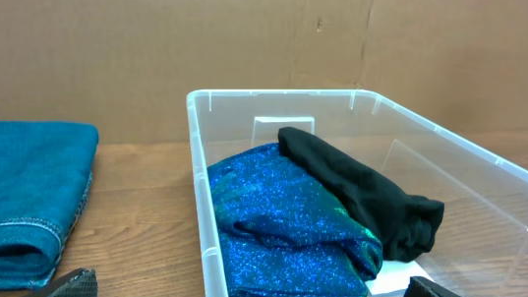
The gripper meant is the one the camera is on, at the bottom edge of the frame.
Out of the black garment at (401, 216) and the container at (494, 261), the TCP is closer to the black garment.
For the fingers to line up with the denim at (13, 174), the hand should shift 27.7 cm left.
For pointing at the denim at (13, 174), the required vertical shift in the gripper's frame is down.
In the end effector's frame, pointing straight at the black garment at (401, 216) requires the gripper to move down.
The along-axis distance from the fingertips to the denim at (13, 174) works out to 26.1 cm.
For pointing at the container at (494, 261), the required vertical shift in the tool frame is down.
